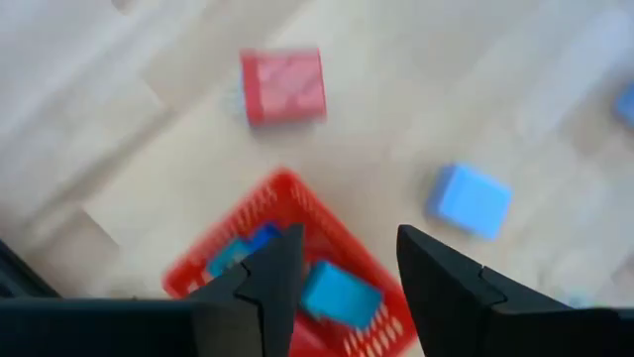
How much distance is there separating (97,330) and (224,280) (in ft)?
0.103

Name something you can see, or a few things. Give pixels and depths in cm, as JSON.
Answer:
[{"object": "blue block", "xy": [471, 201], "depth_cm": 26.0}, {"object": "teal block", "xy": [337, 296], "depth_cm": 24.4}, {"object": "red block", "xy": [284, 86], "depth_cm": 22.0}]

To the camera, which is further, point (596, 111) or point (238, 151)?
point (596, 111)

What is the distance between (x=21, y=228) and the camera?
0.250 meters

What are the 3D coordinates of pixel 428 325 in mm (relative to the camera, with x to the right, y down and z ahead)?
(28, 37, 81)

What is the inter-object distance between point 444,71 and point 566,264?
21.4 cm

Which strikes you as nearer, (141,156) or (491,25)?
(141,156)

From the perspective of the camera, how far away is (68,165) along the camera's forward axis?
10.02 inches

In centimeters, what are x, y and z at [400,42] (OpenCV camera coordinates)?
(7.2, -12.5, 28.6)

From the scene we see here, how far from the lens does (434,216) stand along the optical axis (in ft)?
0.938

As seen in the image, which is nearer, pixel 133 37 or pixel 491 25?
pixel 133 37

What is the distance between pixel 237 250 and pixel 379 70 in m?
0.195

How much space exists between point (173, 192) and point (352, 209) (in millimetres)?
150

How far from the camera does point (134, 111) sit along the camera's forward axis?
0.261 metres

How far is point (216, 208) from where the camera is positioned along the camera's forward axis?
0.266m

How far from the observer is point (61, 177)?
0.254 metres

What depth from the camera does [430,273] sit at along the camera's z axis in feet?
0.258

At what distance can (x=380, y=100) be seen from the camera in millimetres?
283
